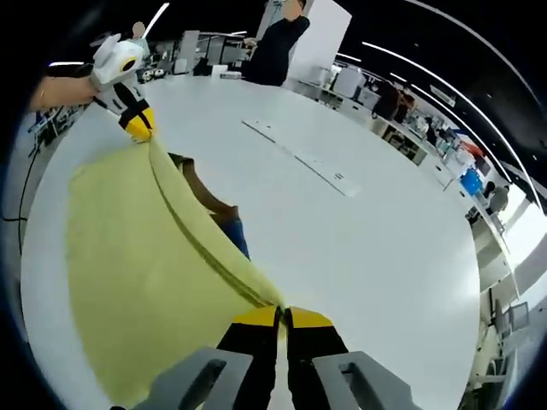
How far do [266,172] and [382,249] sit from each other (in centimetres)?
20.0

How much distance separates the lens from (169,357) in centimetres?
8.7

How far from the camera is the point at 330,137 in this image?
0.434m

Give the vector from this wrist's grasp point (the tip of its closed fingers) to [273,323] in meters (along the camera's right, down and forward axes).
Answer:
(-0.015, 0.000, -0.042)

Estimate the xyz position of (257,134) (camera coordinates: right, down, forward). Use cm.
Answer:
(-4.7, -17.8, 34.2)

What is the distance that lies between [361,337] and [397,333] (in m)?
0.054

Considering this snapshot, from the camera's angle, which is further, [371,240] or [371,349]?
[371,240]

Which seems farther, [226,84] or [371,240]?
[226,84]

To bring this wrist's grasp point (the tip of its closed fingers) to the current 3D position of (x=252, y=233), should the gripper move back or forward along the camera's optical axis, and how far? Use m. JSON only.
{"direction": "forward", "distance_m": 0.057}

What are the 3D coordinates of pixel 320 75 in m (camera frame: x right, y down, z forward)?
(0.548, -1.956, 1.814)

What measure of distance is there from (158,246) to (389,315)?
0.244 metres

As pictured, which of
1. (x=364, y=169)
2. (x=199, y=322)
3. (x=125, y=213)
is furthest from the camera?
(x=364, y=169)

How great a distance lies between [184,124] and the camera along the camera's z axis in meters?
0.317

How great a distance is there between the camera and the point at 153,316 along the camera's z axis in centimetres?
10.1

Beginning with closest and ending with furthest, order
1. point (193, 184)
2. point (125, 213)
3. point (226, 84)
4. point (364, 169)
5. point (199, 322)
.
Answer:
point (199, 322) < point (125, 213) < point (193, 184) < point (364, 169) < point (226, 84)

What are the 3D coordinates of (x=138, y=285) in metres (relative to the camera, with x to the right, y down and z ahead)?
(-0.118, 0.054, 0.108)

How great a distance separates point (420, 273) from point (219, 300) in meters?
0.271

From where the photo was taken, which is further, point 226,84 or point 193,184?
point 226,84

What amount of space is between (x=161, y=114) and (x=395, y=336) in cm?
64.1

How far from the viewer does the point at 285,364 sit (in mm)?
108

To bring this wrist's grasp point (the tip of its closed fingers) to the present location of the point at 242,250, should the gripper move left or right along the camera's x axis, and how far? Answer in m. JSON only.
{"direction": "left", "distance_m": 0.046}

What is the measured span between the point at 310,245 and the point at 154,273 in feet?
0.516

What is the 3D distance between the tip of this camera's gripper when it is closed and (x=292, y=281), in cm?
3.3

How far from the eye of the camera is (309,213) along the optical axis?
226 mm

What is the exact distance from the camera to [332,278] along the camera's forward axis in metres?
0.172

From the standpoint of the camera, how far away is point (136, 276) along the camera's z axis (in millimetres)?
112

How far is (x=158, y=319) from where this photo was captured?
10.1 cm
